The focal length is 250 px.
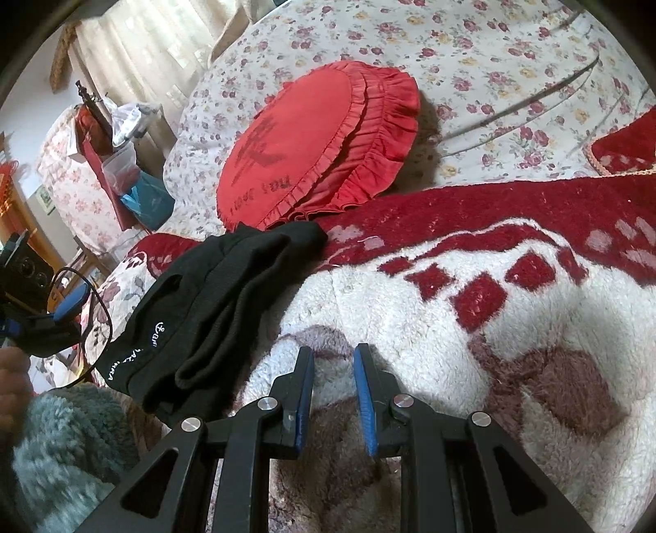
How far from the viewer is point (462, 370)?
0.283 ft

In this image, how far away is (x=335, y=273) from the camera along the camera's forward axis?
167mm

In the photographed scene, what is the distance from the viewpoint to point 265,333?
0.15 meters

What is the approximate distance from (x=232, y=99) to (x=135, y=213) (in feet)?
2.60

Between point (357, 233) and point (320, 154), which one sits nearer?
point (357, 233)

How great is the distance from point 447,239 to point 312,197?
201 millimetres

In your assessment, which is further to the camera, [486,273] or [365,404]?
[486,273]

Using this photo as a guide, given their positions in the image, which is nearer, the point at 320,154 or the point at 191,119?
the point at 320,154

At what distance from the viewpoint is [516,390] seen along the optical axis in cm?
6.7

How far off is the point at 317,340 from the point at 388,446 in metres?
0.08

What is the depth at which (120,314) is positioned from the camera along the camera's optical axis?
45.4cm

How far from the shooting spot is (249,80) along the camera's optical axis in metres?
0.44

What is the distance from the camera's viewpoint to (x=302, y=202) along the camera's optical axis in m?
0.30

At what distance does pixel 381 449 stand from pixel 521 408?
0.168 ft

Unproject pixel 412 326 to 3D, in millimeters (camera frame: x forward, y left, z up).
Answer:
(112, -38, -17)

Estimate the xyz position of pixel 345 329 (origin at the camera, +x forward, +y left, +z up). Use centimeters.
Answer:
(12.9, -0.8, -2.0)

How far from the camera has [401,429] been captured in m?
0.07

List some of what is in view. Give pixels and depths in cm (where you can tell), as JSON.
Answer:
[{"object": "red heart-shaped ruffled cushion", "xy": [312, 144], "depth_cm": 28.3}, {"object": "floral quilt", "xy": [492, 62]}, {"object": "black pants", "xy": [213, 304], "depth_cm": 14.1}, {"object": "teal fluffy sleeve", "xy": [62, 443]}]
